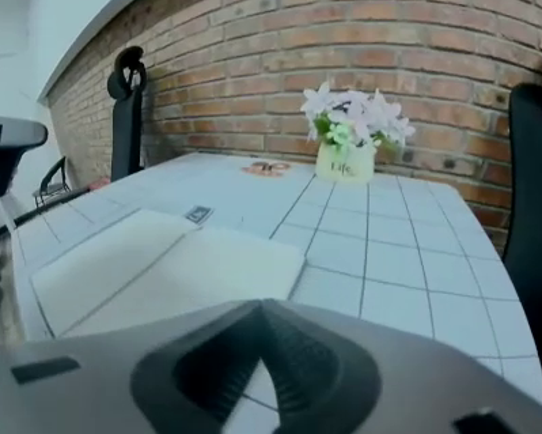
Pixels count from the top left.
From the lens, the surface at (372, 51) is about 36.5 cm away.
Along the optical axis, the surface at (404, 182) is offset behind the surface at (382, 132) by 7.6 cm.
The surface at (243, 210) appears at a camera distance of 32.7 cm.
